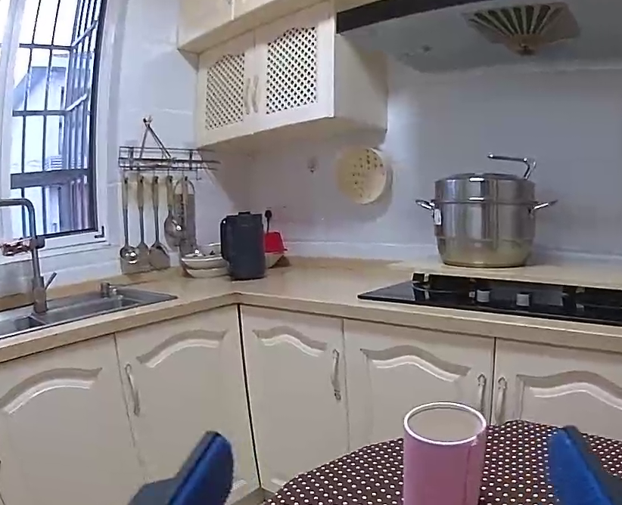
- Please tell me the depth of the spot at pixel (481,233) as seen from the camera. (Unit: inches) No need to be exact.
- 45in
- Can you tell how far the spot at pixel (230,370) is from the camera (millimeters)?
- 1418mm
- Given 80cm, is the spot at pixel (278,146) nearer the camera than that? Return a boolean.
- false
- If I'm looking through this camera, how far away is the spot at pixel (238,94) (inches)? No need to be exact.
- 70in
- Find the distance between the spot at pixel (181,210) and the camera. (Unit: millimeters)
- 1913mm
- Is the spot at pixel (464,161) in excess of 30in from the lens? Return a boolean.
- true
